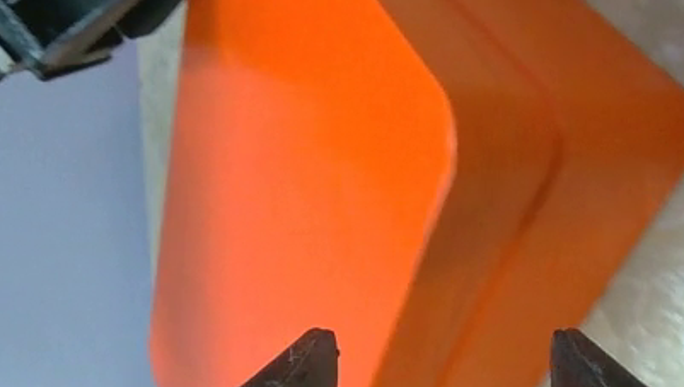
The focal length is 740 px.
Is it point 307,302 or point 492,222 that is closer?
point 492,222

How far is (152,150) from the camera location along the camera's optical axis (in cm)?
65.6

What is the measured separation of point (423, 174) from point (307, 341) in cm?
4.6

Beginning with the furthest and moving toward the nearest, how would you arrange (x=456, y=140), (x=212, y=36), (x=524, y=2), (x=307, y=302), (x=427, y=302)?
(x=212, y=36) → (x=307, y=302) → (x=524, y=2) → (x=427, y=302) → (x=456, y=140)

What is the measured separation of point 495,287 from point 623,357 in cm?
5.8

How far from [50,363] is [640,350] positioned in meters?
0.656

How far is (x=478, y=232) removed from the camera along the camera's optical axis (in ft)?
0.537

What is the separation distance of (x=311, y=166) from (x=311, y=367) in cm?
10.4

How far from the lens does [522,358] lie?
217mm

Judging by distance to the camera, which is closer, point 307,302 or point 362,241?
point 362,241

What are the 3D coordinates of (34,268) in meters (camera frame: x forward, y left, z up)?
(0.713, 0.275, -0.070)

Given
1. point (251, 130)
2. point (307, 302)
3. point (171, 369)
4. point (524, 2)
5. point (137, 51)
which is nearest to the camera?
point (524, 2)

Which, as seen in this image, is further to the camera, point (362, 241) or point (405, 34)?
point (362, 241)

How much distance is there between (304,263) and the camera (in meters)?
0.226

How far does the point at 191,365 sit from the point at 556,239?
237mm

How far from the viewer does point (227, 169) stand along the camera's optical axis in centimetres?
29.1

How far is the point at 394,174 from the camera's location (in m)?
0.171

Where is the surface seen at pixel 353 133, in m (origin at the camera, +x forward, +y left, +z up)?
(0.190, -0.004, 0.015)

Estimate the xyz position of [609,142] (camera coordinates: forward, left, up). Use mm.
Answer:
(165, -61, 12)

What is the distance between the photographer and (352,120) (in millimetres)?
191

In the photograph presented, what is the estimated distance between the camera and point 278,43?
0.234 m

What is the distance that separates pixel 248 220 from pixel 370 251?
100mm

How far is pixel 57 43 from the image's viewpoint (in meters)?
0.304
